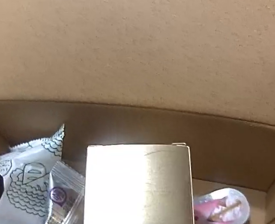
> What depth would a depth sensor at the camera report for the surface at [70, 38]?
5.9 inches
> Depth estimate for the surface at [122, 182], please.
4.0 inches
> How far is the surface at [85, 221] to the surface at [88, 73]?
3.3 inches
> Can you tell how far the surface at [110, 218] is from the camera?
3.7 inches
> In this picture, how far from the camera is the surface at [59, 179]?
6.4 inches
